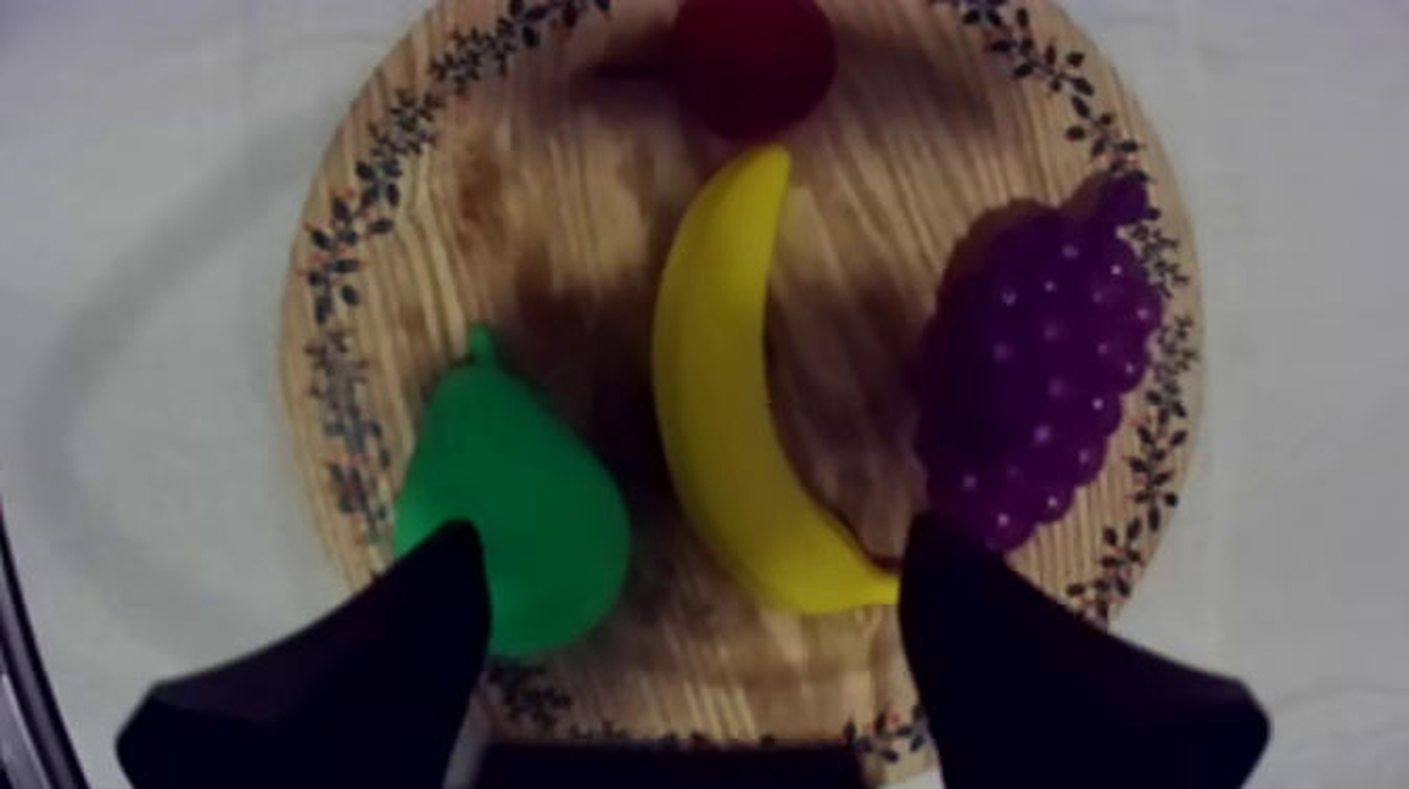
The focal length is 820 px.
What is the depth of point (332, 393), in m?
0.226
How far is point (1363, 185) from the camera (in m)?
0.261
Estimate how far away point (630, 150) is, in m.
0.234
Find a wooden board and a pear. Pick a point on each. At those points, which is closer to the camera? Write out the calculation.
Wooden board: pixel (399, 229), depth ≈ 22.5 cm
Pear: pixel (506, 504), depth ≈ 19.5 cm
Comparison: 19.5 < 22.5
Closer: pear
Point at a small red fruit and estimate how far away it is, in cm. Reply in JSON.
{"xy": [751, 57], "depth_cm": 20.3}
